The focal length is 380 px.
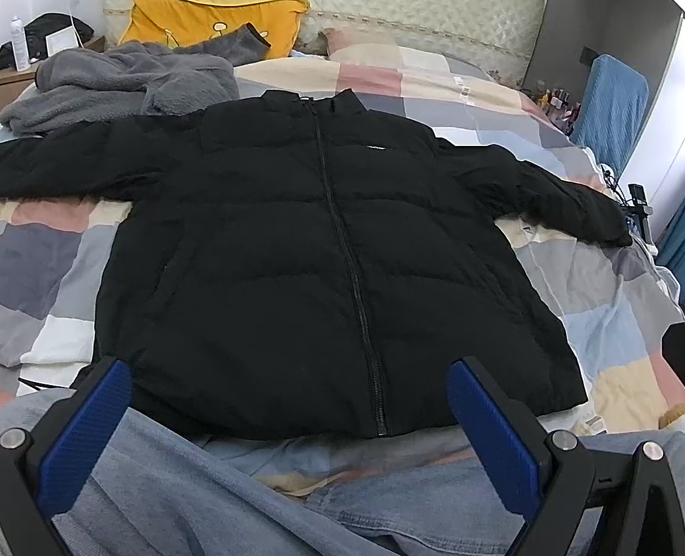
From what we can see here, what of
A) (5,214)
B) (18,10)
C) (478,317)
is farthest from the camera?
(18,10)

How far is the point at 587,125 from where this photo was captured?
104.9 cm

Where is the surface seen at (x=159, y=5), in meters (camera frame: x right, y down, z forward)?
(-0.582, -0.916, 0.899)

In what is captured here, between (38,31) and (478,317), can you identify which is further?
(38,31)

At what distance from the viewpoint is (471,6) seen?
3.593 ft

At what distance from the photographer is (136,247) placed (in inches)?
15.25

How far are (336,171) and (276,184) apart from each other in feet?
0.326

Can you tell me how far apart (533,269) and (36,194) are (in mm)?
829

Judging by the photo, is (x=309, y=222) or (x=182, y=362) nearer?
(x=182, y=362)

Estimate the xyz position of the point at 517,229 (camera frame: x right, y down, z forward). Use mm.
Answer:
(325, -82, 632)

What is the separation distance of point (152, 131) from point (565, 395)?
0.707 m

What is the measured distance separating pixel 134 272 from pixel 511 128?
97.8 cm

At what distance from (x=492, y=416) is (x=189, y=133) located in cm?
63.7

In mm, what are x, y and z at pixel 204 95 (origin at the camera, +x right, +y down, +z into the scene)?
(-269, -365, 649)

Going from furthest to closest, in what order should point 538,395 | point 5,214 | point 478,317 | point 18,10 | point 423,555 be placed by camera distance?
point 18,10, point 5,214, point 478,317, point 538,395, point 423,555

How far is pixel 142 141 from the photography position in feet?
1.685

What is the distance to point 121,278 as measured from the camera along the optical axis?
0.348 metres

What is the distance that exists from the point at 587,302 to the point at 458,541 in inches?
18.25

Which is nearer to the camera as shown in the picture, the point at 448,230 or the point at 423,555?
the point at 423,555

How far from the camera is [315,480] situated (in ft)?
1.080

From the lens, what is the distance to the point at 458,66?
1.096 m

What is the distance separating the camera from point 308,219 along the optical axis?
0.467 metres

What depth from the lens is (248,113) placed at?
2.021 ft
